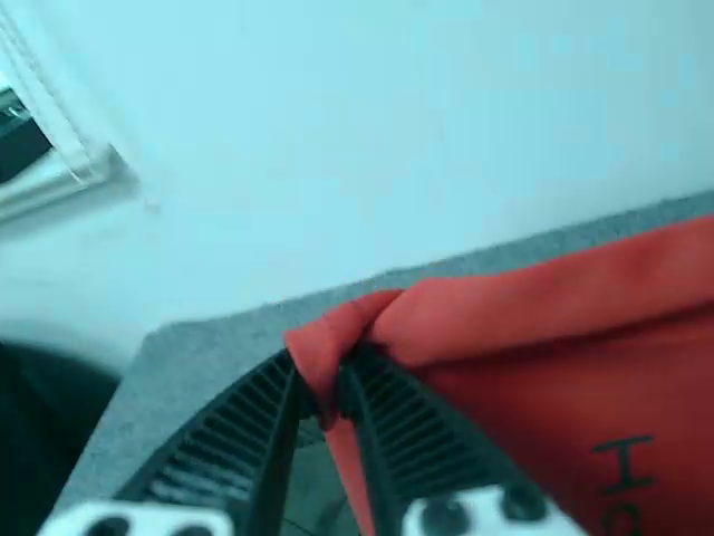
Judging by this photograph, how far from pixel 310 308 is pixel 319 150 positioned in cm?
20.7

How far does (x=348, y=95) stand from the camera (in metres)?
0.521

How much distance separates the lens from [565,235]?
1.928 feet

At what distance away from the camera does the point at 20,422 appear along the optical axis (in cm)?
60.3

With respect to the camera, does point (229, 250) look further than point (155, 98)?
Yes

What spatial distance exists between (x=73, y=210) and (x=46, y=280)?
0.133 meters

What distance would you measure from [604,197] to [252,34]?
41.5 cm

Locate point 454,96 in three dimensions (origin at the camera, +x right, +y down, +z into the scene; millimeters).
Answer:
(102, -177, 516)

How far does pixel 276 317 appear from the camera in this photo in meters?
0.665

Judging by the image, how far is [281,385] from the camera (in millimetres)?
114

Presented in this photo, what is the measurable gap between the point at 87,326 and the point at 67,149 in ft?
0.936

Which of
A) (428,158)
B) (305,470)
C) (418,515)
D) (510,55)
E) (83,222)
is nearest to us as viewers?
(418,515)

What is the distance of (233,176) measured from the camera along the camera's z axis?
0.582m

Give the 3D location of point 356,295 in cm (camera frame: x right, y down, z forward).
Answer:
(0.2, 3.3, 63.9)

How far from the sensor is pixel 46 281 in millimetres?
689

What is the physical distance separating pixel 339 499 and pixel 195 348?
1.168ft

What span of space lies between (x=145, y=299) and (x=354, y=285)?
0.954ft

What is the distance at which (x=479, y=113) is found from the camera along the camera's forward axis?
1.721 feet

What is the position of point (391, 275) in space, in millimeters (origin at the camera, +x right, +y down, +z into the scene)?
(47, 7, 645)

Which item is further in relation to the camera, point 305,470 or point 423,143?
point 423,143

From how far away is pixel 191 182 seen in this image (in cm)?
58.9

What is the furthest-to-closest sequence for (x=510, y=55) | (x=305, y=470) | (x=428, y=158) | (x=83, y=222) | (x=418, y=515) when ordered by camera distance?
(x=83, y=222) > (x=428, y=158) > (x=510, y=55) > (x=305, y=470) > (x=418, y=515)

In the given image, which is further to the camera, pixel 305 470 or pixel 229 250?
pixel 229 250
